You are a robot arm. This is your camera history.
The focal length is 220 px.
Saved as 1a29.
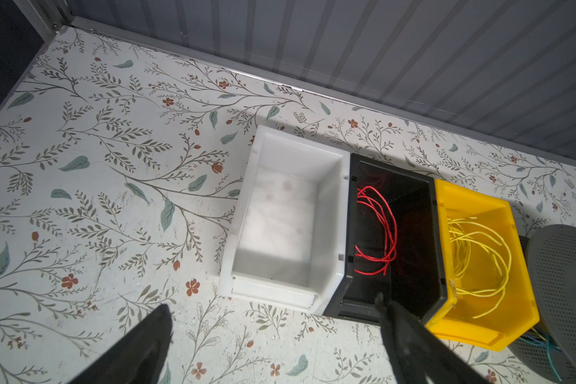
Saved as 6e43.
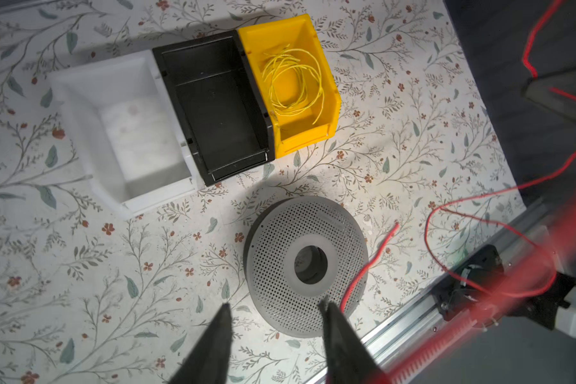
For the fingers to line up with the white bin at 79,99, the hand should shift 26.0 cm to the left.
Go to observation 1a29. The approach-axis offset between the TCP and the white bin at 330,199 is 17.9 cm.
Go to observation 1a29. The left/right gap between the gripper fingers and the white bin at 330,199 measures 7.1 cm to the right.
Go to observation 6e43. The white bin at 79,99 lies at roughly 28.8 cm from the camera.
